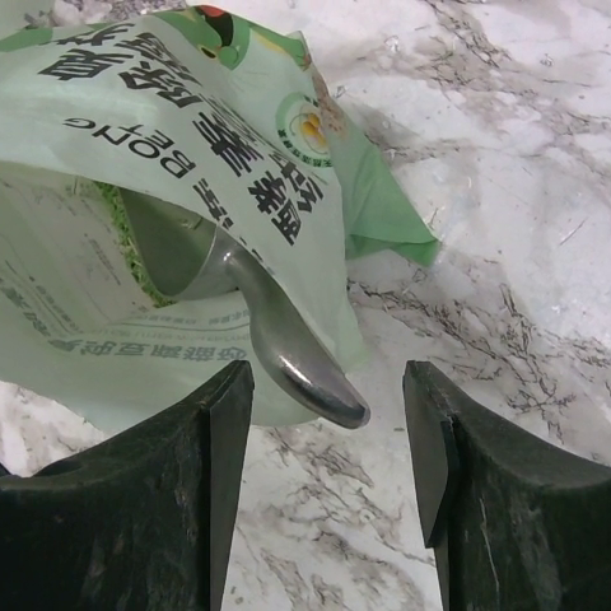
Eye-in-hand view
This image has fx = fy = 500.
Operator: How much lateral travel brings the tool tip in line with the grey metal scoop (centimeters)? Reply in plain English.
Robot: Best guess: 1 cm to the left.
